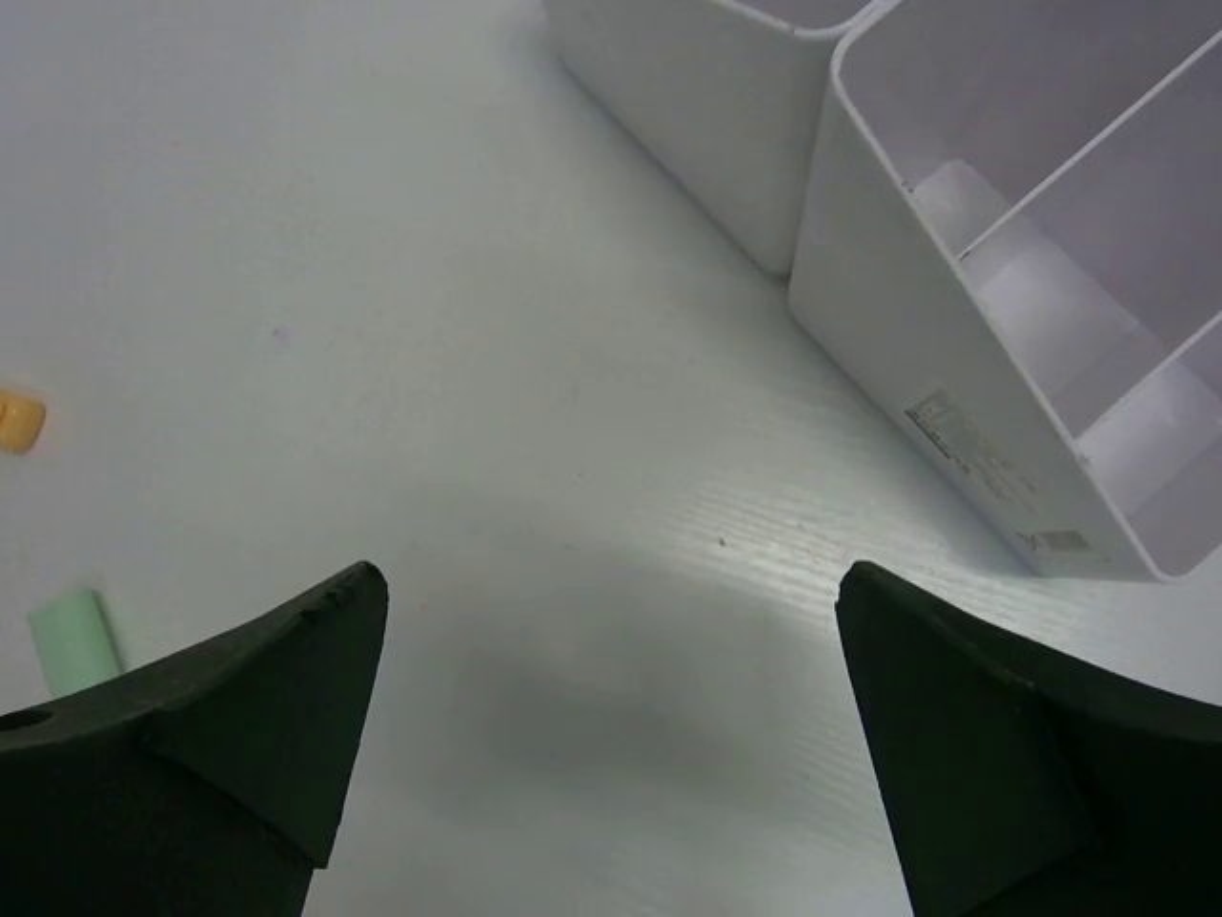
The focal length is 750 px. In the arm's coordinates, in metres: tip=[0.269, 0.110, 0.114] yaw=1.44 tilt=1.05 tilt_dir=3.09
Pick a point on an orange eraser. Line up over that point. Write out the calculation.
Orange eraser: at (23, 415)
Where the gripper would land: (662, 599)
Gap right in the picture ~ -0.264 m
Gap up in the picture ~ 0.077 m
Picture right, in the arm's axes = (cos(yaw), sin(yaw)) = (cos(1.44), sin(1.44)) = (0.130, 0.991)
Picture up, in the arm's axes = (-sin(yaw), cos(yaw)) = (-0.991, 0.130)
Move = gap right * picture right + gap up * picture up = -0.264 * (0.130, 0.991) + 0.077 * (-0.991, 0.130) = (-0.111, -0.252) m
New position = tip + move = (0.269, 0.110) + (-0.111, -0.252) = (0.158, -0.142) m
Length of the move = sqrt((-0.111)**2 + (-0.252)**2) = 0.275 m
Lined up already (within 0.02 m)? 0.275 >= 0.02, so no
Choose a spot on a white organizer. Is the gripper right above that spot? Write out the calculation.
White organizer: at (1007, 268)
Where the gripper would land: (662, 599)
Gap right in the picture ~ 0.130 m
Gap up in the picture ~ 0.118 m
Picture right, in the arm's axes = (cos(yaw), sin(yaw)) = (cos(1.44), sin(1.44)) = (0.130, 0.991)
Picture up, in the arm's axes = (-sin(yaw), cos(yaw)) = (-0.991, 0.130)
Move = gap right * picture right + gap up * picture up = 0.130 * (0.130, 0.991) + 0.118 * (-0.991, 0.130) = (-0.100, 0.144) m
New position = tip + move = (0.269, 0.110) + (-0.100, 0.144) = (0.169, 0.254) m
Length of the move = sqrt((-0.100)**2 + 0.144**2) = 0.175 m
Lined up (within 0.02 m)? 0.175 >= 0.02, so no
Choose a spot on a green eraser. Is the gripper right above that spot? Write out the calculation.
Green eraser: at (73, 644)
Where the gripper would land: (662, 599)
Gap right in the picture ~ -0.227 m
Gap up in the picture ~ -0.016 m
Picture right, in the arm's axes = (cos(yaw), sin(yaw)) = (cos(1.44), sin(1.44)) = (0.130, 0.991)
Picture up, in the arm's axes = (-sin(yaw), cos(yaw)) = (-0.991, 0.130)
Move = gap right * picture right + gap up * picture up = -0.227 * (0.130, 0.991) + (-0.016) * (-0.991, 0.130) = (-0.014, -0.227) m
New position = tip + move = (0.269, 0.110) + (-0.014, -0.227) = (0.255, -0.117) m
Length of the move = sqrt((-0.014)**2 + (-0.227)**2) = 0.227 m
Lined up (within 0.02 m)? 0.227 >= 0.02, so no
